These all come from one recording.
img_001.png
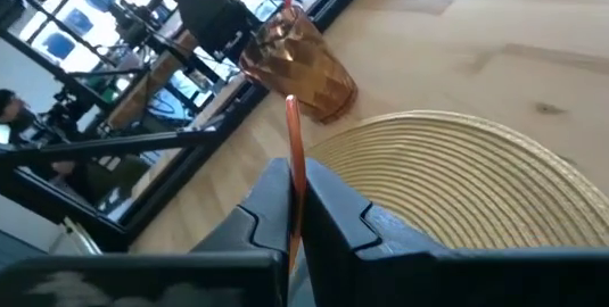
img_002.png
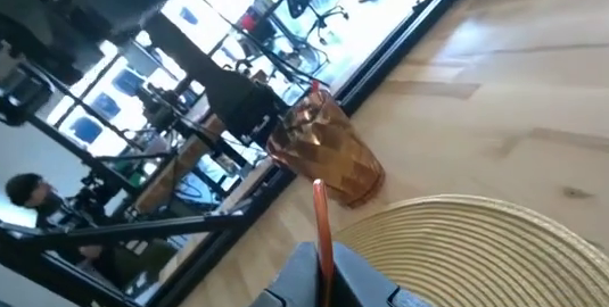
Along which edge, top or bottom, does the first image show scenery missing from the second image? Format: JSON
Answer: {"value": "bottom"}
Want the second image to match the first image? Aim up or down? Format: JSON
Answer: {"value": "down"}
